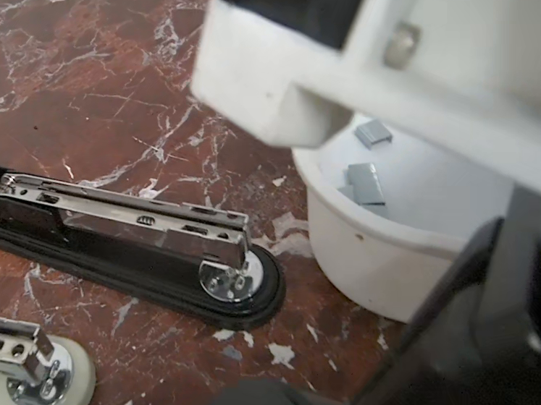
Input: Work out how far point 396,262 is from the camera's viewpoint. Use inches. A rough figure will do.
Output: 7
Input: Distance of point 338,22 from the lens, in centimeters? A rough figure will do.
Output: 9
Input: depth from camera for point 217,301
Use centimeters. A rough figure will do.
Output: 21
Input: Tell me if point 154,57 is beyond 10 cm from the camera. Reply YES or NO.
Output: YES
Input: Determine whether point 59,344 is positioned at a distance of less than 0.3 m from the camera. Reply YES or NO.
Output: YES
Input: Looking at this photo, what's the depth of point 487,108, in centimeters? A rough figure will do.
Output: 8
